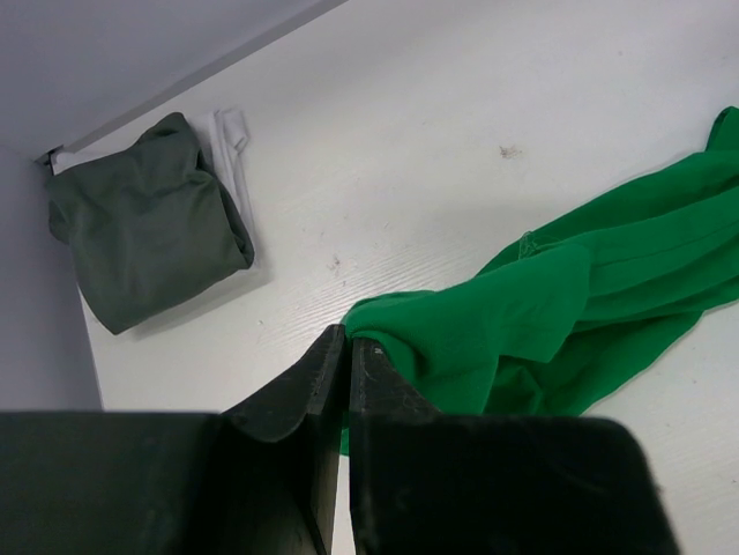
1. How far away from the viewer does the white t-shirt at pixel x=234, y=133 sit? Use a full sentence.
Measured from the camera, the white t-shirt at pixel x=234, y=133 is 487 mm away.
2. What's the z-distance of the folded dark olive-grey t-shirt at pixel x=144, y=231 from the camera? Use a full sentence.
The depth at the folded dark olive-grey t-shirt at pixel x=144, y=231 is 423 mm.
3. What is the true 3D distance from the surface at x=713, y=396 to the white t-shirt at pixel x=234, y=133? Use a full sentence.
The real-world distance between the surface at x=713, y=396 and the white t-shirt at pixel x=234, y=133 is approximately 499 mm.
